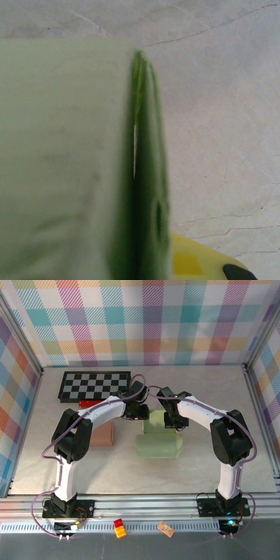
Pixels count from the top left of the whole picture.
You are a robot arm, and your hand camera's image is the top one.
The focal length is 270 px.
Euclidean the green paper box @ x=14, y=163–the point at x=159, y=32	0.083 m
depth reading for the green paper box @ x=14, y=163	0.110 m
depth of the point at x=150, y=137	0.130 m
the point at x=0, y=6 observed depth	0.103 m
direct distance the point at x=86, y=1–the point at x=234, y=181	0.110 m
depth at the point at x=234, y=181	0.140 m
the point at x=38, y=148 depth from viewpoint	0.111 m
viewer distance to the point at x=159, y=32	0.116 m
